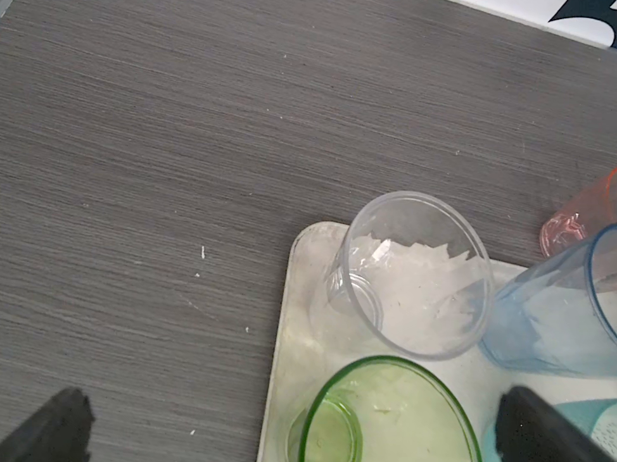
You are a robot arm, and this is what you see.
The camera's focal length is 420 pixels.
Q1. Find the distance between the tray @ (x=302, y=366) and the camera. Measure in cm. Tell me briefly.
A1. 31.5cm or so.

Q2. What direction, left or right, puts the gripper in line with the tray @ (x=302, y=366)? Answer in a sentence.
A2. For the tray @ (x=302, y=366), it's right.

